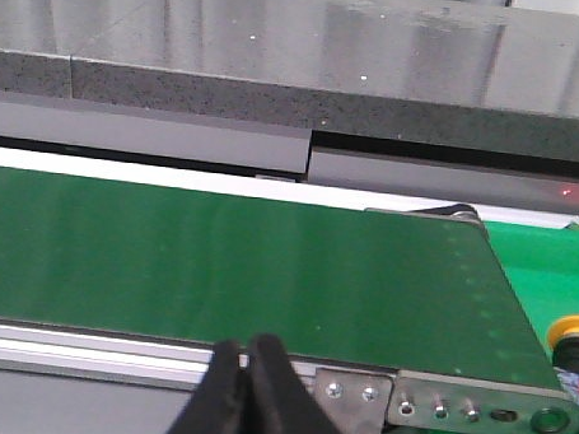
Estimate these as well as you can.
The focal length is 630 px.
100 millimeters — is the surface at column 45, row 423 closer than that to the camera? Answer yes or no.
no

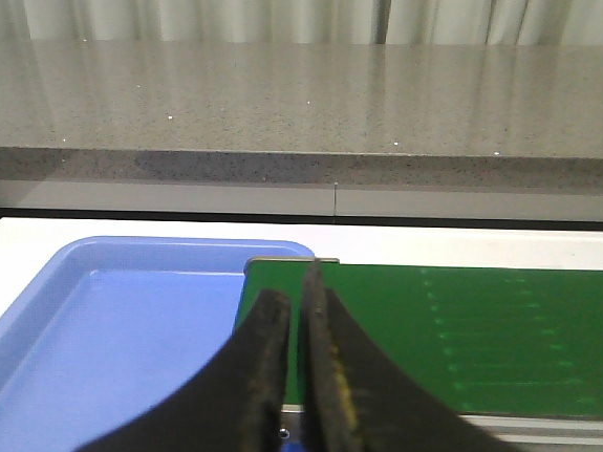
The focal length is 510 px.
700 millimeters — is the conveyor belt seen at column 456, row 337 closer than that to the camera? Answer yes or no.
yes

